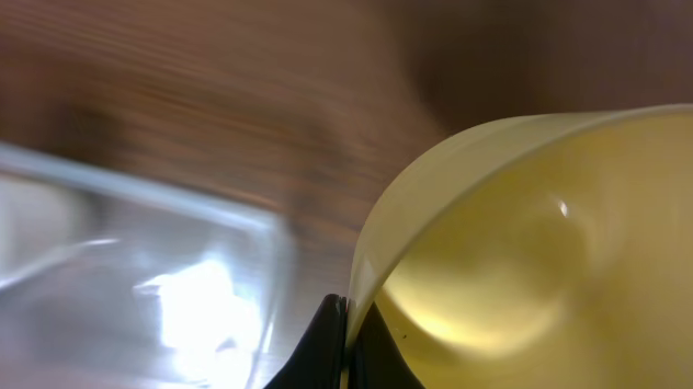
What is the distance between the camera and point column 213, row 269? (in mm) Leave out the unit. 286
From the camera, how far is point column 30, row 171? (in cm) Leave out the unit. 27.1
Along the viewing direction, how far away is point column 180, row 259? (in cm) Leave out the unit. 28.4
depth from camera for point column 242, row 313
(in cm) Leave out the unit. 29.1
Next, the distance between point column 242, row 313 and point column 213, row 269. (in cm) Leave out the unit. 4.4
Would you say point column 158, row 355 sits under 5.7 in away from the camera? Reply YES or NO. NO.
